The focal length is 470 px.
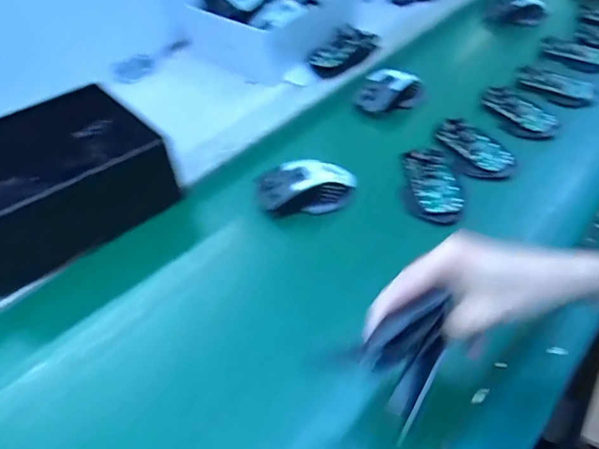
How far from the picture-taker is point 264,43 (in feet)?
2.22

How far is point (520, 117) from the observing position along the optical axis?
2.051 ft

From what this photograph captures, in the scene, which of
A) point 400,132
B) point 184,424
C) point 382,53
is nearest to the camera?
point 184,424

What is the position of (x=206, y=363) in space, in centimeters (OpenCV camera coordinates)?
(-9.3, 14.0, 47.6)

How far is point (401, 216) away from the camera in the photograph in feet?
1.72

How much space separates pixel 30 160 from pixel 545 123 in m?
0.67

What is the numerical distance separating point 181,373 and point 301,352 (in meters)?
0.12

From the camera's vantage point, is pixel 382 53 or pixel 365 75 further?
pixel 382 53

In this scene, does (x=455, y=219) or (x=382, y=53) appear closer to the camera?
(x=455, y=219)

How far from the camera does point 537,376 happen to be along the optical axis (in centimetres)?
40.2

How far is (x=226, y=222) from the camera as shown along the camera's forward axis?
1.747 ft

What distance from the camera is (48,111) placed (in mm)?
622

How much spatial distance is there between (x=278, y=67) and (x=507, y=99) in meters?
0.34

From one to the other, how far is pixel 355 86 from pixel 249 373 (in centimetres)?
42.7

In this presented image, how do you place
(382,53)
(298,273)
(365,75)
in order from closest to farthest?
(298,273), (365,75), (382,53)

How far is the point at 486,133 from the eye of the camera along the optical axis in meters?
0.60

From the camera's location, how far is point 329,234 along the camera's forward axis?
537 millimetres

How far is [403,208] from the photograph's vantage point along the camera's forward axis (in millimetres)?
529

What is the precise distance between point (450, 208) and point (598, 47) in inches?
17.68

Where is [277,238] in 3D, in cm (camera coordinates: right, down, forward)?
(-2.4, 1.5, 52.7)

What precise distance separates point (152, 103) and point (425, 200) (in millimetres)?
451

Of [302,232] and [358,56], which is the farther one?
[358,56]

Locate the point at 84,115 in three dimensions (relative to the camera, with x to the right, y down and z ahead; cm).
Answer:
(-27.7, -14.1, 62.2)
